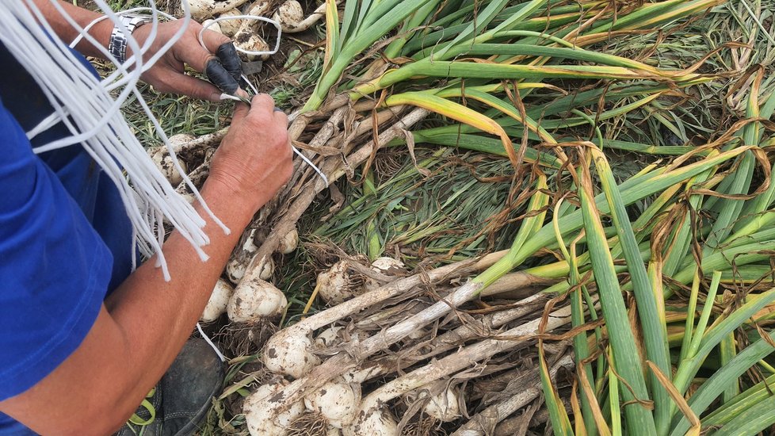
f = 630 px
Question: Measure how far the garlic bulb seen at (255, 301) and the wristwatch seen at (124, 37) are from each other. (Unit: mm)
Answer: Approx. 290 millimetres

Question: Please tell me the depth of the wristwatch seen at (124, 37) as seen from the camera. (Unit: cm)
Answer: Approx. 58.8 centimetres

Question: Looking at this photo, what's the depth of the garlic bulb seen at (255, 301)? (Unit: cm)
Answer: Approx. 67.4 centimetres

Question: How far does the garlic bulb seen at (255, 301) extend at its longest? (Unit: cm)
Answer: Approx. 6.3 centimetres

